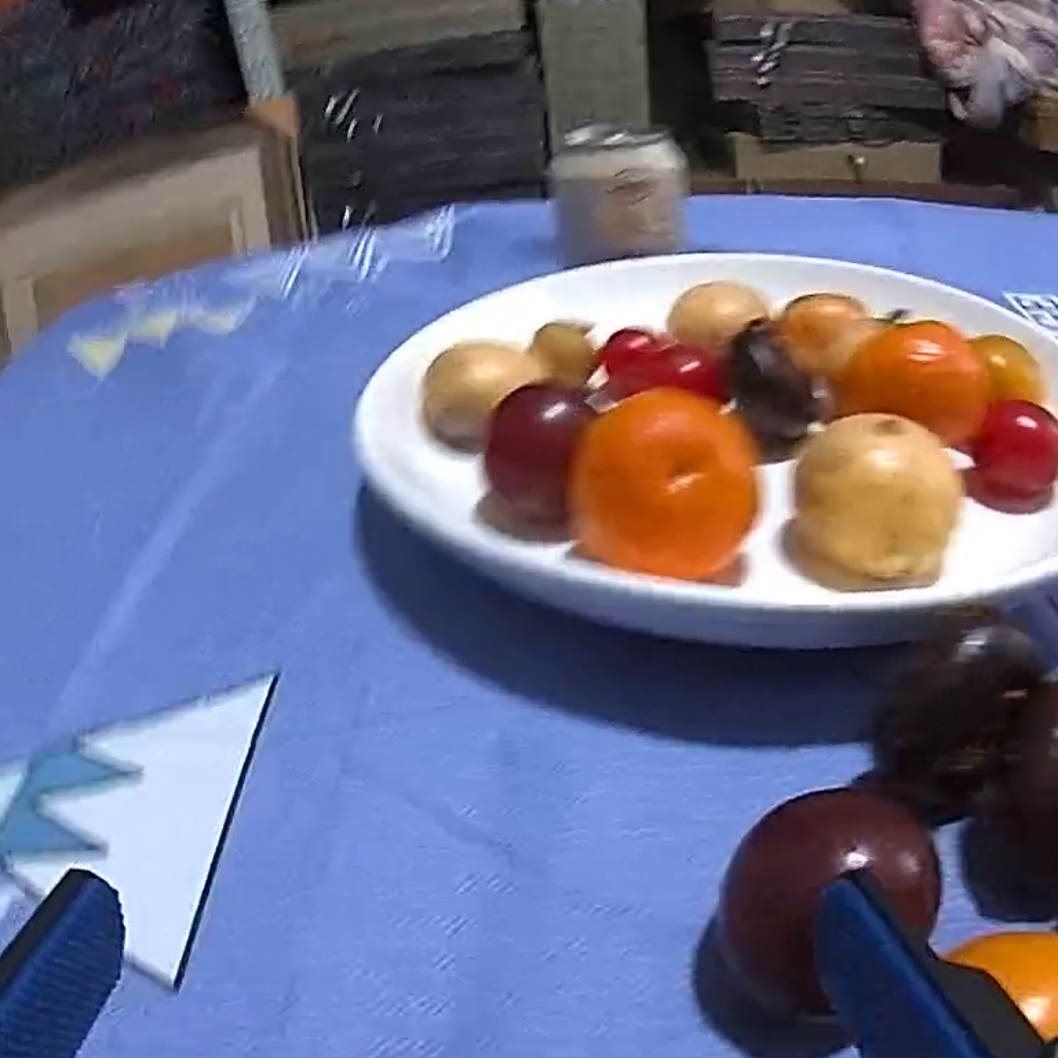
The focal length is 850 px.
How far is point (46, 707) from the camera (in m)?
0.23
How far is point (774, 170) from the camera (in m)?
1.10
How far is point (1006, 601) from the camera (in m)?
0.15
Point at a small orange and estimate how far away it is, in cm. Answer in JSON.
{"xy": [664, 485], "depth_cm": 18.4}
